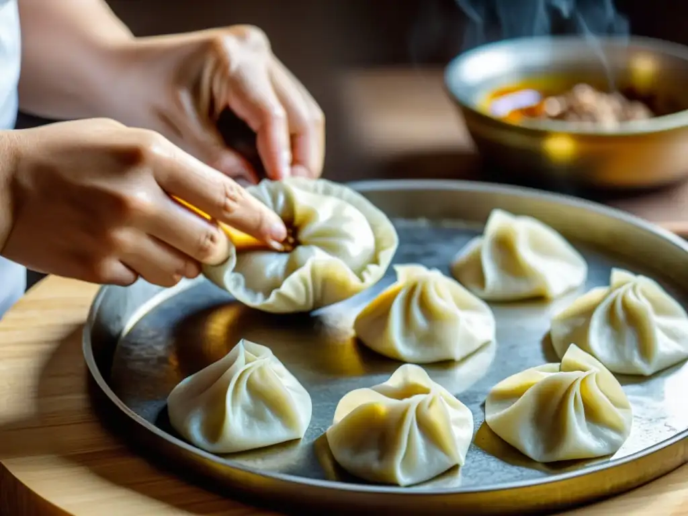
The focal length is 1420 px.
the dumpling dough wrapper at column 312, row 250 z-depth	27.6 inches.
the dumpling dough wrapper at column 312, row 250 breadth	3.5 inches.
